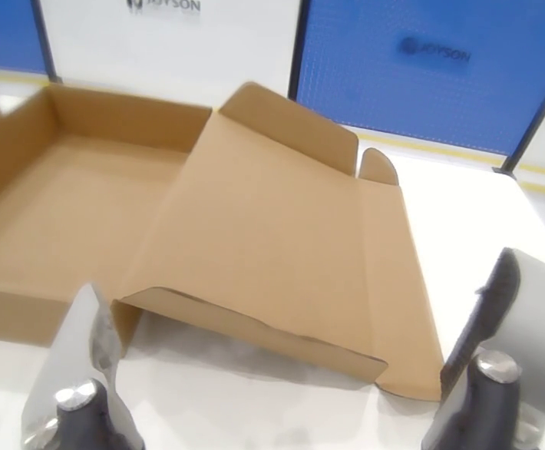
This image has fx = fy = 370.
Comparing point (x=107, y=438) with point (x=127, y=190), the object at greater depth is point (x=127, y=190).
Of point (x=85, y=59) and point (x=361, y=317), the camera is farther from point (x=85, y=59).
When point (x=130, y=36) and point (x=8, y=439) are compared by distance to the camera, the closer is point (x=8, y=439).
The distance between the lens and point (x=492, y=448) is 5.9 centimeters.
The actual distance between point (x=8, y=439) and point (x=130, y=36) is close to 246.6 centimeters.
